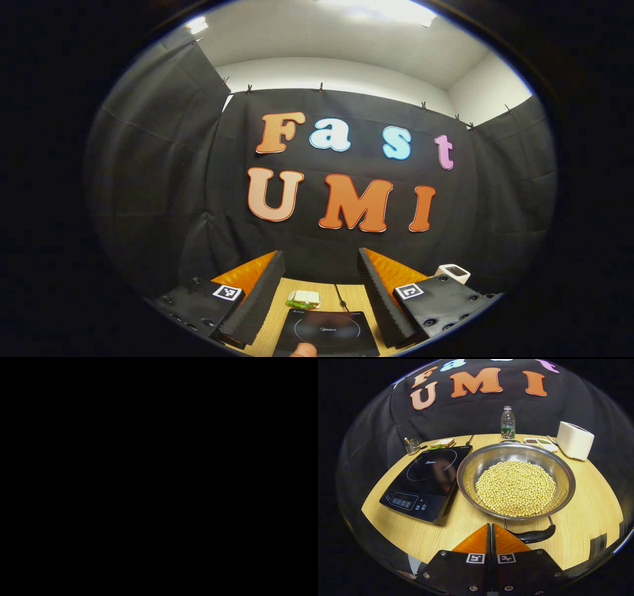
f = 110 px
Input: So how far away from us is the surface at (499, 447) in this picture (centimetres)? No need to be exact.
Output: 28
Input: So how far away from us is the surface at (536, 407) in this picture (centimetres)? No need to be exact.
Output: 45
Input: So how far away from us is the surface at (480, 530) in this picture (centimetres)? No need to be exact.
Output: 12
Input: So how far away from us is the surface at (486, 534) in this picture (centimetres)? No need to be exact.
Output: 11
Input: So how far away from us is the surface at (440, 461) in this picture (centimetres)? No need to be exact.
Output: 31
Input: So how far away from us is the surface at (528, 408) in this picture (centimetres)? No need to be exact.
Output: 47
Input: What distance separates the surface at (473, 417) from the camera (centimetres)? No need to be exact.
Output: 59
